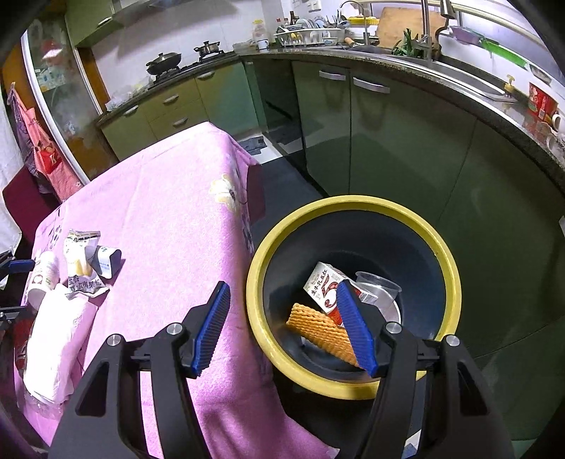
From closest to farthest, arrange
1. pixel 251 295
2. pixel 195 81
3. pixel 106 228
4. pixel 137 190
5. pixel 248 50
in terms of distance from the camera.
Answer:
1. pixel 251 295
2. pixel 106 228
3. pixel 137 190
4. pixel 195 81
5. pixel 248 50

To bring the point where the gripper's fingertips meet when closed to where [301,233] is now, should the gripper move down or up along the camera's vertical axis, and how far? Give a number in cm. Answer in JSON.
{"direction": "up", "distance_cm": 3.7}

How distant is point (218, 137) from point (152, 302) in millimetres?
278

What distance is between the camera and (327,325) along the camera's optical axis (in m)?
0.26

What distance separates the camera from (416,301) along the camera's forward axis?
0.25m

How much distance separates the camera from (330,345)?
25.8cm

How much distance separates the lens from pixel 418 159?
439 mm

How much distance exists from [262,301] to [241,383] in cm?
9.5

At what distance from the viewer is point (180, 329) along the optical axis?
2.84 inches

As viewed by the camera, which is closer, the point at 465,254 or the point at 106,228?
the point at 106,228

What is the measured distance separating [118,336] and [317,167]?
1.12 m

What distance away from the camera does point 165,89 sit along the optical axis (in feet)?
4.00

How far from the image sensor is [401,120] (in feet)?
1.41

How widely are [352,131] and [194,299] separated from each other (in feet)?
2.30

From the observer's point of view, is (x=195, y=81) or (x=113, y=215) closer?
(x=113, y=215)

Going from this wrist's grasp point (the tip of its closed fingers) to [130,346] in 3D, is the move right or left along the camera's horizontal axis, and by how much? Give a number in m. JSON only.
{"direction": "left", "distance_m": 0.062}

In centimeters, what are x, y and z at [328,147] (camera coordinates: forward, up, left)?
(86.8, 36.7, -20.0)

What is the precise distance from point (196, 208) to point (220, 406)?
0.658ft

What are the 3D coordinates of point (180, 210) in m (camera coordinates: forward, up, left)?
(0.240, 0.028, 0.120)

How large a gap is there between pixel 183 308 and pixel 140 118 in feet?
5.90

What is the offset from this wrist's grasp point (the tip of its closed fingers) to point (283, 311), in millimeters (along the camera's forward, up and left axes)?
(145, -66, -2)

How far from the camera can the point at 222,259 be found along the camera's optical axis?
19.1cm

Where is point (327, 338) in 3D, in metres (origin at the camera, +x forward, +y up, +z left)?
(0.259, -0.137, -0.061)

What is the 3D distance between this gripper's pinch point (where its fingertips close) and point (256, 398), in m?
0.09

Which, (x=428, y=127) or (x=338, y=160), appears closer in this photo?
(x=428, y=127)

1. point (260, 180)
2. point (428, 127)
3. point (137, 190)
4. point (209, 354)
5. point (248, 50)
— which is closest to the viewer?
point (209, 354)

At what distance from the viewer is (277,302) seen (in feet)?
0.85
